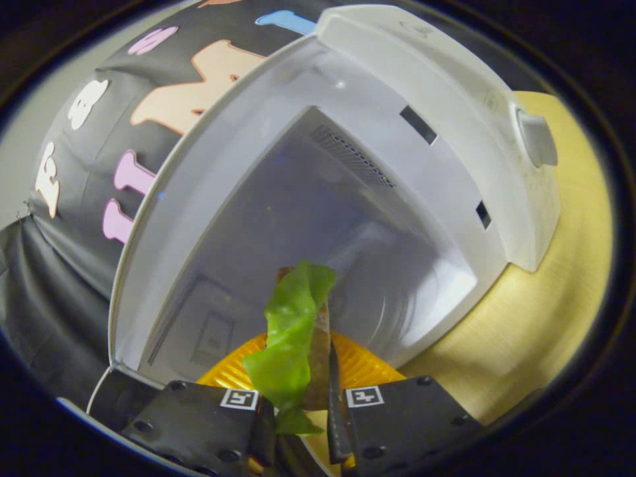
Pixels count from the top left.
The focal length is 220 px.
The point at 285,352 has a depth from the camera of 83 mm.
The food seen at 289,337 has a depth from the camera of 90 mm.
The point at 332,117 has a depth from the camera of 80 mm.
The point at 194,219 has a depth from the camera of 81 mm.
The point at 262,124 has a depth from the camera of 73 mm.
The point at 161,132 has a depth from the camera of 357 mm.
